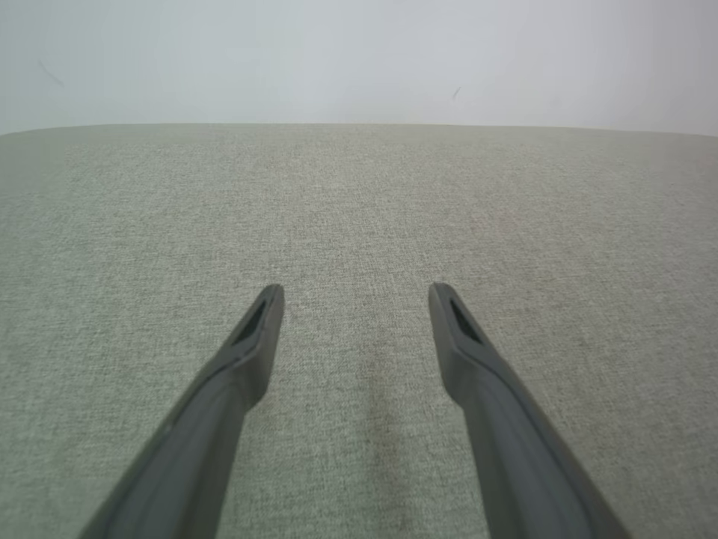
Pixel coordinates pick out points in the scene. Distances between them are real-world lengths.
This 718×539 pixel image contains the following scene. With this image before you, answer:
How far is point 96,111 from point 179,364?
521mm

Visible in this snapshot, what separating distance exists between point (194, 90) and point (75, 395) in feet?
1.579

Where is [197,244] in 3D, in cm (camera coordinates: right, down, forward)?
(-9.2, -1.4, 20.6)

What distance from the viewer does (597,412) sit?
15.7 centimetres

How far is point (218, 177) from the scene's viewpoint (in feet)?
0.866

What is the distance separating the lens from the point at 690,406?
16.2 cm

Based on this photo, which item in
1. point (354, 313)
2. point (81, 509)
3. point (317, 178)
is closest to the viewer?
point (81, 509)

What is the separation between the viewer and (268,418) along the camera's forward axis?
0.466 feet

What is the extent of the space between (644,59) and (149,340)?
2.624 feet

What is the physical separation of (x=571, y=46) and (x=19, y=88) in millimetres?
801

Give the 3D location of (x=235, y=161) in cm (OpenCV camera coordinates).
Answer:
(-9.8, -8.6, 28.7)

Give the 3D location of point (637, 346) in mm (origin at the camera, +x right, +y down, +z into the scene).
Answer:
(137, 38, 181)

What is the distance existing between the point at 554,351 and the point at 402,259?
0.287 feet

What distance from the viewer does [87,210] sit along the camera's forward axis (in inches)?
8.82

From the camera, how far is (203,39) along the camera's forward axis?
460 millimetres

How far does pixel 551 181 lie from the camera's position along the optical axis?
29.5cm

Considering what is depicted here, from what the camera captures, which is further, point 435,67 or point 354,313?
point 435,67

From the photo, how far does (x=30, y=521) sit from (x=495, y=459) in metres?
0.151

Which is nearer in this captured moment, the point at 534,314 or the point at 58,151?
the point at 534,314

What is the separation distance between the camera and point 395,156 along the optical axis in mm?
311

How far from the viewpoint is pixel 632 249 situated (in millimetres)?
235

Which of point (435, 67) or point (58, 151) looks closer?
point (58, 151)

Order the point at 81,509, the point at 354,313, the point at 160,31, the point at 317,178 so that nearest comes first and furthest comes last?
the point at 81,509 < the point at 354,313 < the point at 317,178 < the point at 160,31
